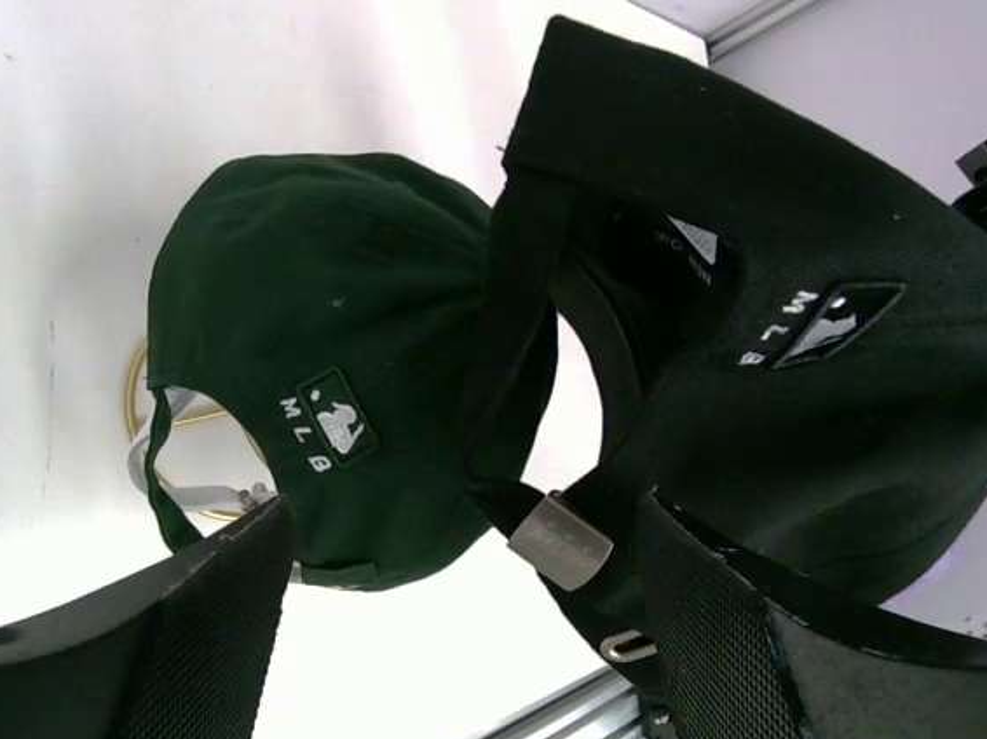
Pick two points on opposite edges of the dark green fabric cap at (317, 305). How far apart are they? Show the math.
Real size ≈ 16.8 cm
Edges: (316, 582), (319, 155)
Apparent size = sqrt((319 - 316)^2 + (582 - 155)^2) = 427 px
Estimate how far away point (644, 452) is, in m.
0.182
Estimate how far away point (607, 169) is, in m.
0.147
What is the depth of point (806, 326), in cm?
15.5
